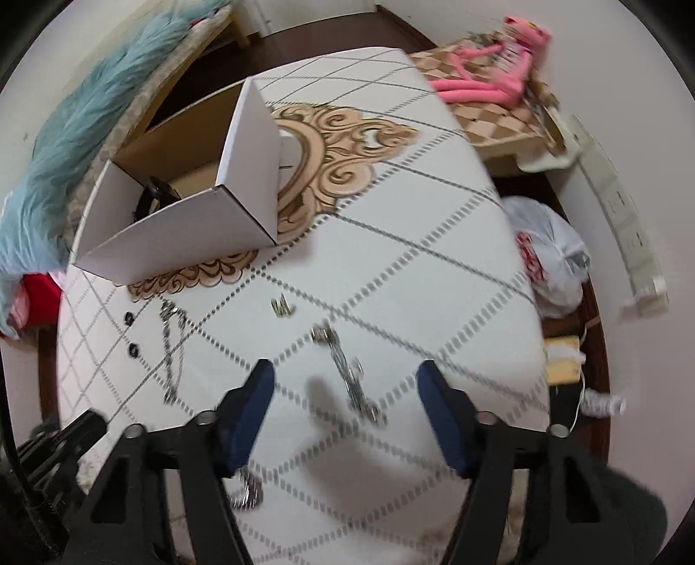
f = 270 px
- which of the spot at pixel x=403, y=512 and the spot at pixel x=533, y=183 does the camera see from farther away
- The spot at pixel x=533, y=183
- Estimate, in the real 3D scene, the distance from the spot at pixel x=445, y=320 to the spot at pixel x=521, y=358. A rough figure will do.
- 5cm
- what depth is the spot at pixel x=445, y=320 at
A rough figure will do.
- 15cm
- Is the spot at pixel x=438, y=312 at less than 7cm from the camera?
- No
